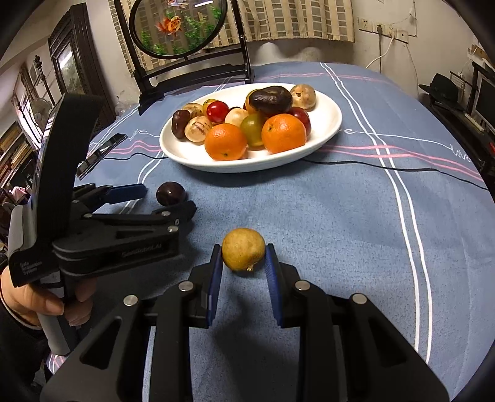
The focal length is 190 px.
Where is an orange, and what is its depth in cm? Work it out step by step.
Pixel: (225, 143)
Endpoints: (204, 141), (247, 141)
Size in pixels = 247 − 204 = 43 px
True size ≈ 4.4 cm
Distance = focal length × true size ÷ size in pixels = 190 × 4.4 ÷ 43 = 19.4 cm
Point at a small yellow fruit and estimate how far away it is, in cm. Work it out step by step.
Pixel: (243, 246)
Endpoints: (221, 249), (264, 249)
Size in pixels = 264 − 221 = 43 px
True size ≈ 2.6 cm
Distance = focal length × true size ÷ size in pixels = 190 × 2.6 ÷ 43 = 11.5 cm
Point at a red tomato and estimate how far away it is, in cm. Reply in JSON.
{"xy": [217, 110], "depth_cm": 22.9}
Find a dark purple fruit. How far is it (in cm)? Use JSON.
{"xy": [170, 193], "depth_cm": 18.1}
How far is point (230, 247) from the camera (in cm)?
11.0
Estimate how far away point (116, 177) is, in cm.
26.2
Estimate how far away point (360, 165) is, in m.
0.17
